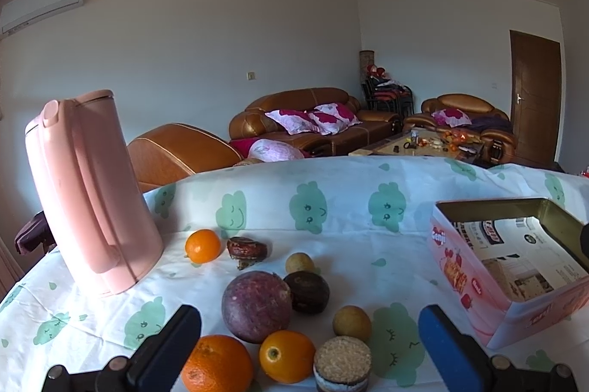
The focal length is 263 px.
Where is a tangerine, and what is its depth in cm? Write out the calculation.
Location: (203, 244)
Opposite edges: (198, 229), (207, 263)
Span in pixels = √((207 − 198)² + (263 − 229)²) = 35 px
Real span ≈ 3.7 cm
Distance from the camera = focal length × real span / span in pixels = 263 × 3.7 / 35 = 27.8 cm
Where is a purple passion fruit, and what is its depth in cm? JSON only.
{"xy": [257, 306], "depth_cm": 15.8}
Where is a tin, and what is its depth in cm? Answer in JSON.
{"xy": [518, 265], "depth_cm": 21.2}
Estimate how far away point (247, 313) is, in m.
0.156
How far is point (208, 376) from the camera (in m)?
0.127
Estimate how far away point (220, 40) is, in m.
2.007
